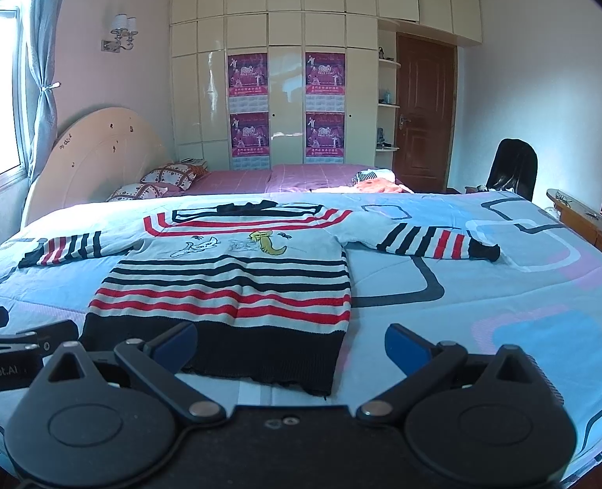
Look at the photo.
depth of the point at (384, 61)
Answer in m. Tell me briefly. It's roughly 2.60 metres from the lens.
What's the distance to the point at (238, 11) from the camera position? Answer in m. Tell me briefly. That's 2.20 metres.
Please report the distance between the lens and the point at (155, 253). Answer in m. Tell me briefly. The depth is 0.55 metres.
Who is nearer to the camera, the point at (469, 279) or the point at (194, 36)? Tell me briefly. The point at (469, 279) is closest.
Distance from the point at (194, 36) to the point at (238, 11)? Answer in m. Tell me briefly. It comes to 0.51 metres.
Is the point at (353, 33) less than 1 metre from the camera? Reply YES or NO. NO
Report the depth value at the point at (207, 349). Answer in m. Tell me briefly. The point at (207, 349) sits about 0.33 metres away.
